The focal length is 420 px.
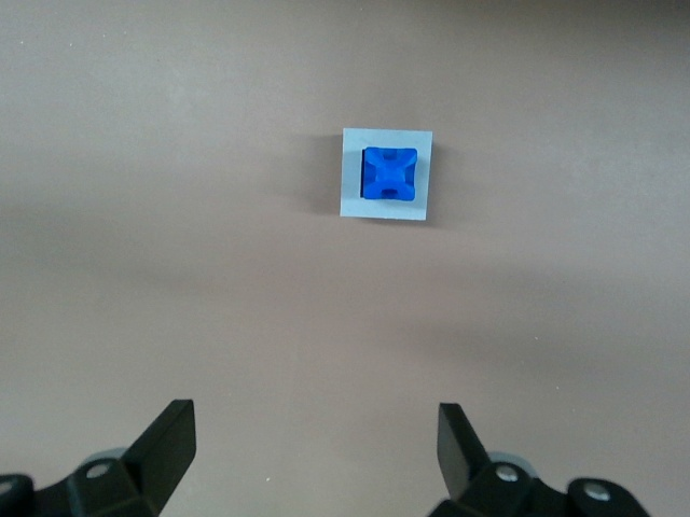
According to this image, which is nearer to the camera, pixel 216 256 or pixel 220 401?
pixel 216 256

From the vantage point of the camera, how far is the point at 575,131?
1.609 feet

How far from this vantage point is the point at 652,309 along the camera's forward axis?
0.532 metres

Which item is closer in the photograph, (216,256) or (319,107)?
(319,107)

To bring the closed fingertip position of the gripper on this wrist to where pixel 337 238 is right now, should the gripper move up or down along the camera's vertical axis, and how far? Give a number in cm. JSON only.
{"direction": "up", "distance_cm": 7.9}

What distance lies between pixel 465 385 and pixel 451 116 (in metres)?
0.351

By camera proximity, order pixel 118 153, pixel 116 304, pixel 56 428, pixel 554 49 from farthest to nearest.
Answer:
pixel 56 428, pixel 116 304, pixel 118 153, pixel 554 49

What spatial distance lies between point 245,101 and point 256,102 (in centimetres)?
1.3

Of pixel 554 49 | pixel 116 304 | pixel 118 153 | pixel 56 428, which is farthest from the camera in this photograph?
pixel 56 428

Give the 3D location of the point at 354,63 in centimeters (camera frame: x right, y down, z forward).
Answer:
(0.5, -23.0, 48.3)

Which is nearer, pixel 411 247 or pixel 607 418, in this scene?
pixel 411 247

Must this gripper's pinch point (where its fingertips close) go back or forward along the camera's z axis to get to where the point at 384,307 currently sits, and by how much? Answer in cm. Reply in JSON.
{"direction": "forward", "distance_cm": 39.1}

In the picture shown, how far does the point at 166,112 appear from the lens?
1.652ft

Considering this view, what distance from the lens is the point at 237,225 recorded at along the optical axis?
0.530 metres

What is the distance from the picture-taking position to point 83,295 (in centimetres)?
55.9

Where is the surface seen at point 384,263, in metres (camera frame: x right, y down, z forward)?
(0.044, 0.005, 0.534)

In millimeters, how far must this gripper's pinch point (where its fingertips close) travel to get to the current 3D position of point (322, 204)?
386

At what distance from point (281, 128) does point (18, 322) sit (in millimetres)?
455

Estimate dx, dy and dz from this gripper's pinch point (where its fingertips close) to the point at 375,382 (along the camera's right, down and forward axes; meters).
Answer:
(0.045, 0.117, 0.415)

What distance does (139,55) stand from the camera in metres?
0.491

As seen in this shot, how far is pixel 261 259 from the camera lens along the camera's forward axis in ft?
1.766

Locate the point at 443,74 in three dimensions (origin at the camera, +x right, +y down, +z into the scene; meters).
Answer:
(0.109, -0.215, 0.482)

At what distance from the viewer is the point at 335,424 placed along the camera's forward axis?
58.6 centimetres

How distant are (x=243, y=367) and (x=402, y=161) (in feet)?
1.212

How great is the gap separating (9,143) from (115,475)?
599 mm

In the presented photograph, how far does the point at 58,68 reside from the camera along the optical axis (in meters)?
0.498

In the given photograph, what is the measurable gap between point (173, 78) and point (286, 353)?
37.6 cm
